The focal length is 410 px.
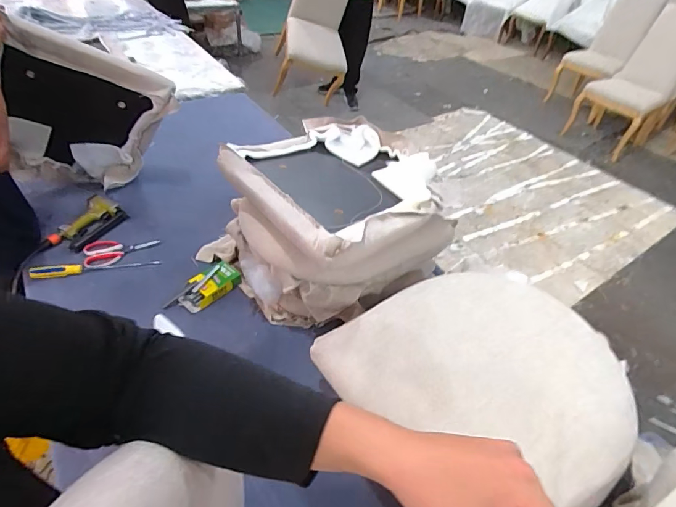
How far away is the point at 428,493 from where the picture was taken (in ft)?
0.954

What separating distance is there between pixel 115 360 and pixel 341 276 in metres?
0.566

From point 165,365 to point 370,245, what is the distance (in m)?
0.545

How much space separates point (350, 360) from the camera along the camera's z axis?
0.726m

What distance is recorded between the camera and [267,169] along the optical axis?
1019mm

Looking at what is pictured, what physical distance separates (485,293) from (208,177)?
1071mm

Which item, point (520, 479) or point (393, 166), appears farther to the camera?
point (393, 166)

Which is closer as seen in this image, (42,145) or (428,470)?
(428,470)

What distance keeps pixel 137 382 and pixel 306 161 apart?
0.807 meters

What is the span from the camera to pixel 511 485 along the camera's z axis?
0.284 m

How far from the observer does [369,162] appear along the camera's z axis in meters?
1.078

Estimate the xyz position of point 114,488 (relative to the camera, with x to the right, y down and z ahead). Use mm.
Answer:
(-139, 146, 254)

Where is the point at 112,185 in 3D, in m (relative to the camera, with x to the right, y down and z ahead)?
(-0.759, -0.229, 1.376)

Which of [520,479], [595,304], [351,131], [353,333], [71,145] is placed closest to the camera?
[520,479]

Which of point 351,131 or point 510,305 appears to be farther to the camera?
point 351,131

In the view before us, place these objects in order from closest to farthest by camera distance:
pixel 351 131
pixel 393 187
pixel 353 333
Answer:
pixel 353 333
pixel 393 187
pixel 351 131

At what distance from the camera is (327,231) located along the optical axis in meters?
0.827

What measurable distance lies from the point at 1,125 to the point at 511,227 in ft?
8.452

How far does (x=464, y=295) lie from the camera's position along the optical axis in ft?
2.634

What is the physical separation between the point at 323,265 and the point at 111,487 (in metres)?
0.583

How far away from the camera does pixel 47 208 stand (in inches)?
48.73

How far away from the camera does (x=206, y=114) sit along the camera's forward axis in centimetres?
187.8

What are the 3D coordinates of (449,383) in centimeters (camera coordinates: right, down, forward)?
(18.4, 21.4, 67.5)
